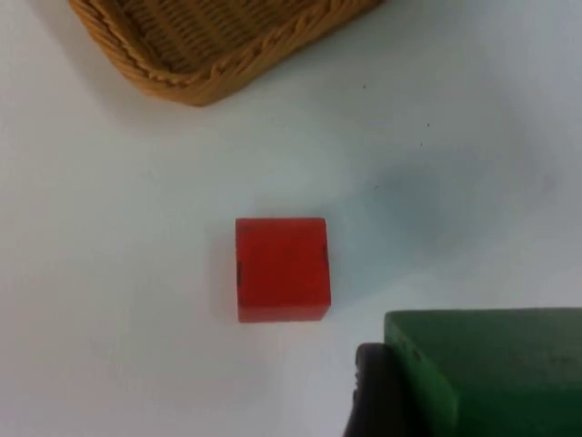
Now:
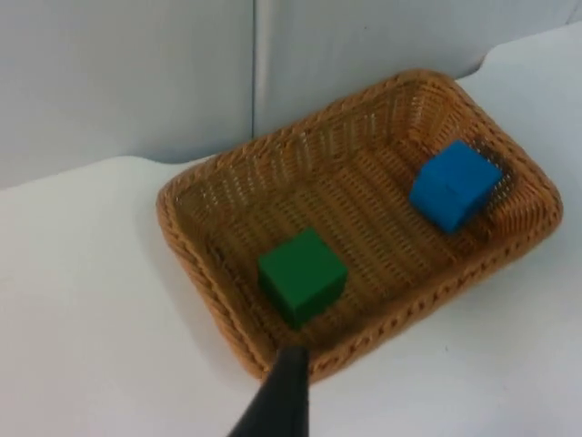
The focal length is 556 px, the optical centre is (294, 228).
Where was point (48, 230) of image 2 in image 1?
out of view
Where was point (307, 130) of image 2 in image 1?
out of view
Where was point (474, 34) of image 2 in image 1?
out of view
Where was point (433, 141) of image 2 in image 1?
out of view
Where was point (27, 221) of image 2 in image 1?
out of view
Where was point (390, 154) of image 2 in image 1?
out of view
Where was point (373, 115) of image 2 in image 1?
out of view
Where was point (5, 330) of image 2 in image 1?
out of view
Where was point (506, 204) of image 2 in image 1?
out of view
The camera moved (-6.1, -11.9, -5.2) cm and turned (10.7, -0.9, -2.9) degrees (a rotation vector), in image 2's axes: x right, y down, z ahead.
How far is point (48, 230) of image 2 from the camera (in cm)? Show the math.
In image 1: out of view, so can't triangulate
Estimated depth ≈ 47.5 cm
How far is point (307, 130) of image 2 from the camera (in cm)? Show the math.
In image 1: out of view, so can't triangulate
Estimated depth ≈ 47.2 cm
